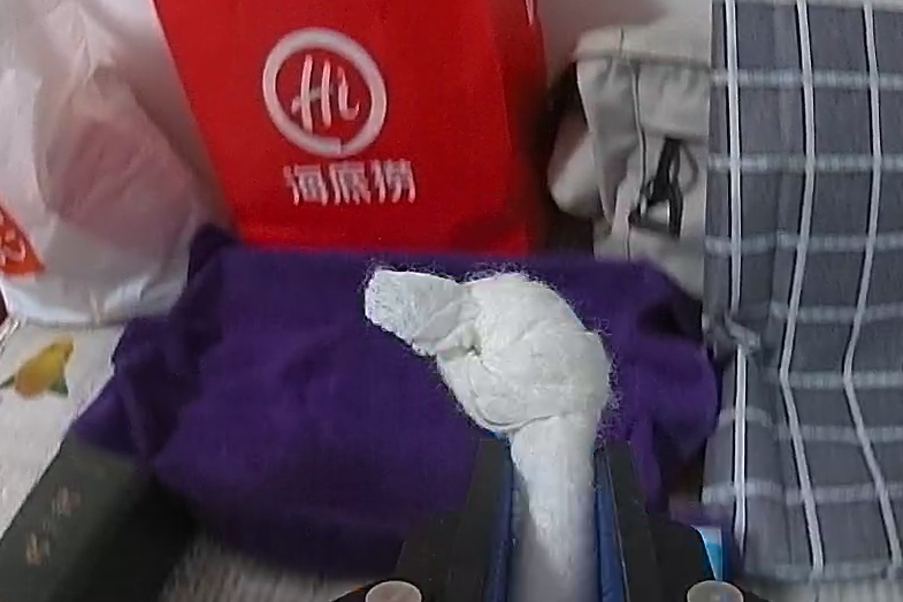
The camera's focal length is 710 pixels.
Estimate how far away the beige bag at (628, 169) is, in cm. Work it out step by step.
Physical size ≈ 14.6 cm
Edges: (625, 258), (634, 25)
Size in pixels = sqrt((634 - 625)^2 + (258 - 25)^2) = 233 px
Distance from the camera = focal length * physical size / size in pixels = 710 * 14.6 / 233 = 44.5 cm
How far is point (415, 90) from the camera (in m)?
0.405
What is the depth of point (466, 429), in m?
0.394
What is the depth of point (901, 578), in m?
0.295
